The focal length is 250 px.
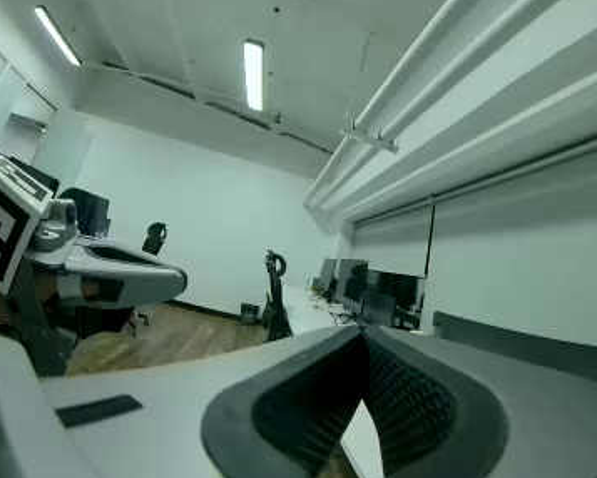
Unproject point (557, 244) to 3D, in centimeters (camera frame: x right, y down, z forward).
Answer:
(101.7, 6.3, 67.7)

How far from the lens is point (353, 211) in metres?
3.144

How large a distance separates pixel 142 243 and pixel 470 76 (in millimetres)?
4526

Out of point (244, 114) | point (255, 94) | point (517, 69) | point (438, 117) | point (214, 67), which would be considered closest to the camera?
point (517, 69)

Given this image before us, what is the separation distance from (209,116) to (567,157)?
5080mm

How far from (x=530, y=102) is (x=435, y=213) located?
104.0 centimetres

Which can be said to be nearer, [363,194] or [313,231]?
[363,194]

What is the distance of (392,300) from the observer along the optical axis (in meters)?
1.520

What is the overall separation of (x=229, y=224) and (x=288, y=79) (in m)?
2.388

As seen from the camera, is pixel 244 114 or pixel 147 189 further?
pixel 244 114

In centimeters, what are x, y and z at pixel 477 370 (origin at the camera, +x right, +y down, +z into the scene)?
(5.2, 4.3, 6.2)

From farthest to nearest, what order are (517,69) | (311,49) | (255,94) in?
(255,94) → (311,49) → (517,69)

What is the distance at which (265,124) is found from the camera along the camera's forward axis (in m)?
4.526

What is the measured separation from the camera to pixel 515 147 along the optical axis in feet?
2.651

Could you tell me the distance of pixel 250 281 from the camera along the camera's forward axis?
4.082m

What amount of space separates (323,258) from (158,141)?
352.2 cm

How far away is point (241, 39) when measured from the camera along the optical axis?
2.588m

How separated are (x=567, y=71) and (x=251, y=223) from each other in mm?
4177

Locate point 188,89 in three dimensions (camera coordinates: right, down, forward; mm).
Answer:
(-2143, -2613, 4148)

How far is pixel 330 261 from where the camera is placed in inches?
122.34

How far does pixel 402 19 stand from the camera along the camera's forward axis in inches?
59.17

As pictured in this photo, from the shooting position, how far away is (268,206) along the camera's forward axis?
4.333 metres

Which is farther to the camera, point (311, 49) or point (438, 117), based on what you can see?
point (311, 49)
